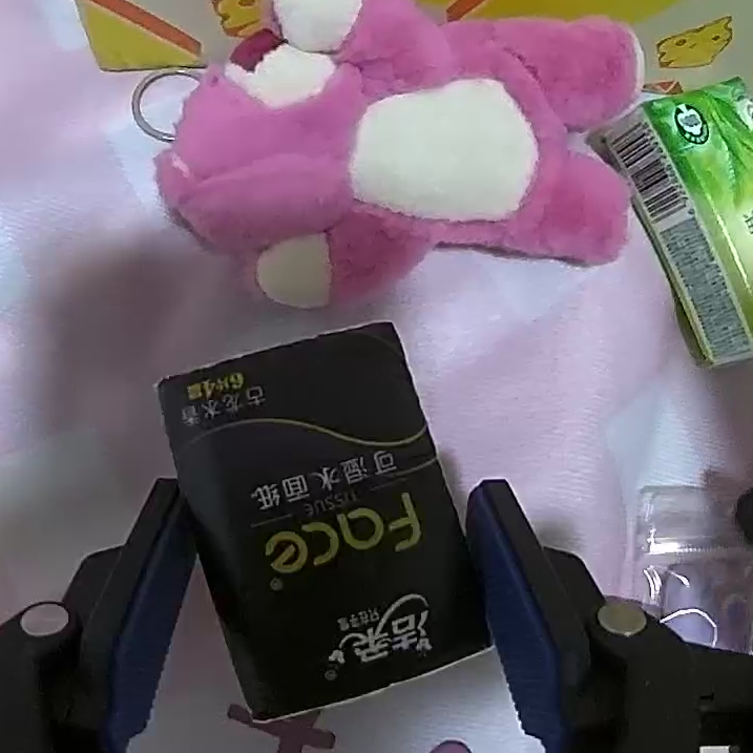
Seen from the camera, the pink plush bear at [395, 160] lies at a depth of 135mm.
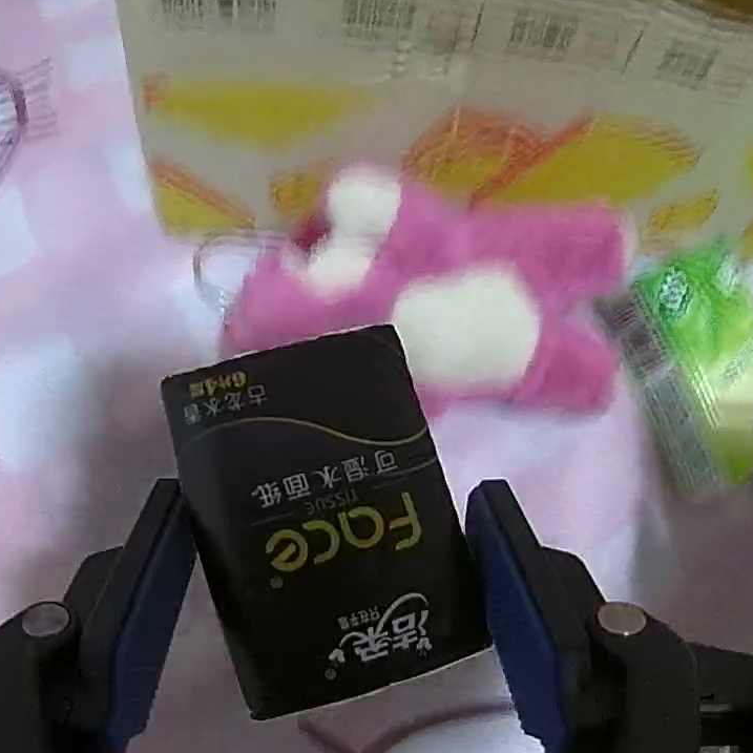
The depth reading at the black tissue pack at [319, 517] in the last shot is 104mm.
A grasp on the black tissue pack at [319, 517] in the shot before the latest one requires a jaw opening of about 45mm.
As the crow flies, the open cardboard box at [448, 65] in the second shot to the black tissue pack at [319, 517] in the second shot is 106mm.
